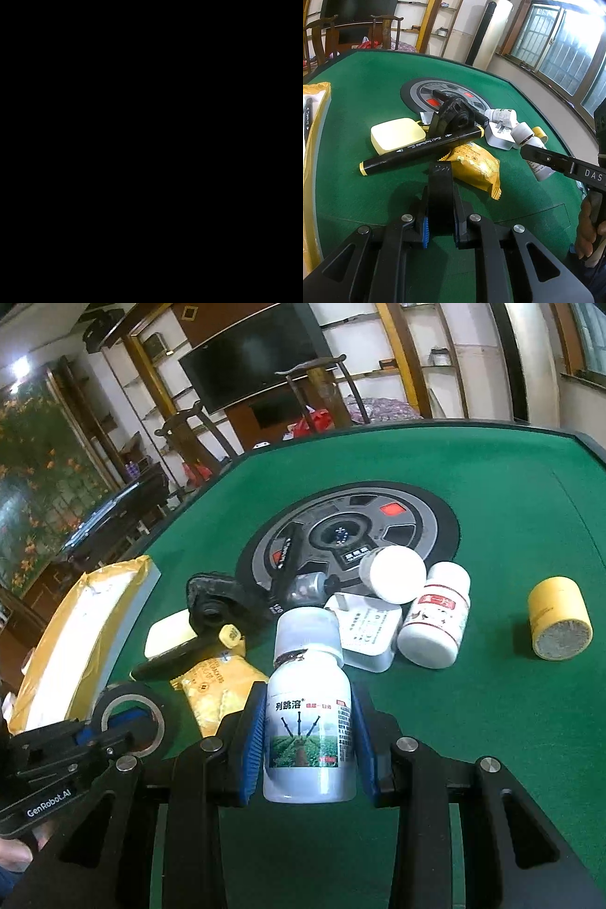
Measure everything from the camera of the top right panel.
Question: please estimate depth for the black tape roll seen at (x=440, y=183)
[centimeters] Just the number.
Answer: 10.4

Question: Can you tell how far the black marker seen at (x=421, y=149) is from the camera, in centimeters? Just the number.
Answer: 15.1

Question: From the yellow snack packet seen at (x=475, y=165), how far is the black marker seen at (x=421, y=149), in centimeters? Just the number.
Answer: 6.2

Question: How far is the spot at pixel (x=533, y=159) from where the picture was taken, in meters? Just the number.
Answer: 0.161

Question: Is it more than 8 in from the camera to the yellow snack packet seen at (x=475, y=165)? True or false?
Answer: False

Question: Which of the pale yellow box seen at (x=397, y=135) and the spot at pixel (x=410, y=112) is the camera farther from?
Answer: spot at pixel (x=410, y=112)

